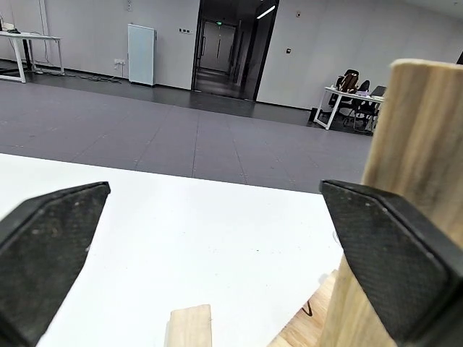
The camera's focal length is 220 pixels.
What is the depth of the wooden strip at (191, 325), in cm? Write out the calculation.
Physical size ≈ 3.7 cm
Edge pixels: (168, 325), (210, 325)
Size in pixels = 210 - 168 = 42 px
Distance from the camera = focal length · physical size / size in pixels = 220 · 3.7 / 42 = 19.4 cm
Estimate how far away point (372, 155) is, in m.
0.094
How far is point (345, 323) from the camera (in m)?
0.118
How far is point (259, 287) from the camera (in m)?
0.244
